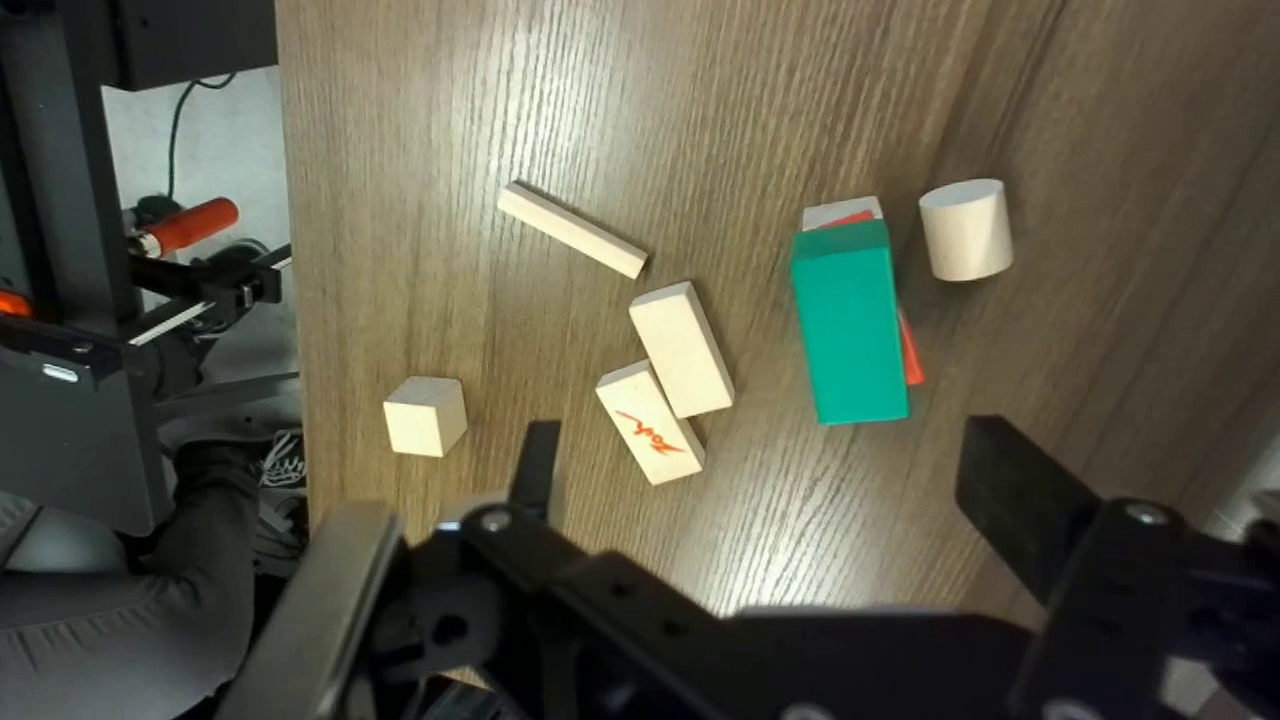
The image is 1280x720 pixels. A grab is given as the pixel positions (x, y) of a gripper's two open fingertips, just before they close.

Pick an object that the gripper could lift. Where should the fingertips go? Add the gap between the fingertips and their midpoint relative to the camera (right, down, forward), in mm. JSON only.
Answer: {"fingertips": [[368, 391], [504, 432]], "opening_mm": 78, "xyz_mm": [-111, 26, 396]}

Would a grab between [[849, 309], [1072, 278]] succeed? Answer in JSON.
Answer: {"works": false, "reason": "finger_hits_object"}

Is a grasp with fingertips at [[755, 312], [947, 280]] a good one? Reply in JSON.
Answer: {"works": true}

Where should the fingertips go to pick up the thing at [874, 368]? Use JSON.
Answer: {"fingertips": [[774, 313], [926, 290]]}

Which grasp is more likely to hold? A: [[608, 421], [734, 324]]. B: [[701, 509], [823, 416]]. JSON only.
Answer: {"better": "A", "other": "misses"}

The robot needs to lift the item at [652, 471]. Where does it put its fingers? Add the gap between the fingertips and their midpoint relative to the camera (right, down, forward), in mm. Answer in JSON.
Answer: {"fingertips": [[590, 402], [748, 360]], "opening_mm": 85, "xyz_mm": [12, 10, 361]}

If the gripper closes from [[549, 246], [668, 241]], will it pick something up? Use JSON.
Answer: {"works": false, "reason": "slips"}

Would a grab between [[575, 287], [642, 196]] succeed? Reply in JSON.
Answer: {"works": true}

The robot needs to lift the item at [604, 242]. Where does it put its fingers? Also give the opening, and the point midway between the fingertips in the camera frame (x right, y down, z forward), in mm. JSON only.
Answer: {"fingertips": [[562, 257], [589, 195]], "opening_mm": 33, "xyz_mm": [-30, -62, 333]}

